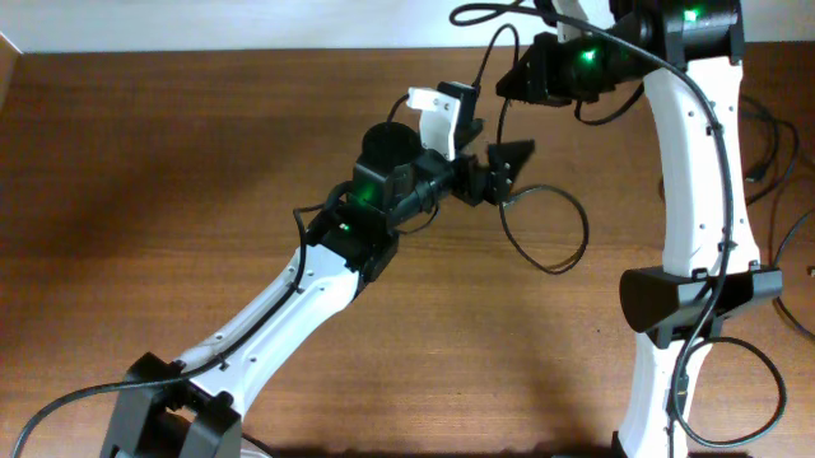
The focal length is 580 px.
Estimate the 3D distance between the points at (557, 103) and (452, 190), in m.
0.151
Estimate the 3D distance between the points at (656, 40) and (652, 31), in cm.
0.8
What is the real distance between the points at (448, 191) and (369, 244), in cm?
12.4
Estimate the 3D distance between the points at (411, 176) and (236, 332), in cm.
21.7
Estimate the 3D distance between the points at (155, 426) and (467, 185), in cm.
38.0
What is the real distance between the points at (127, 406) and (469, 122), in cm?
48.2
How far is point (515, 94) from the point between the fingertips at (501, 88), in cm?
3.2
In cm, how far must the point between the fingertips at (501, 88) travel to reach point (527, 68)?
4.6
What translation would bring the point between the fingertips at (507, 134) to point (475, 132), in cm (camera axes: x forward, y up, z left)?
3.0, 0.6, 3.5
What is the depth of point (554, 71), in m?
0.609
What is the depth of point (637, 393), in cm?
63.8
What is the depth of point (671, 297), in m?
0.489
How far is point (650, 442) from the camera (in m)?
0.639
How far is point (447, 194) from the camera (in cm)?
64.8
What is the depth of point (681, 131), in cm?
48.1
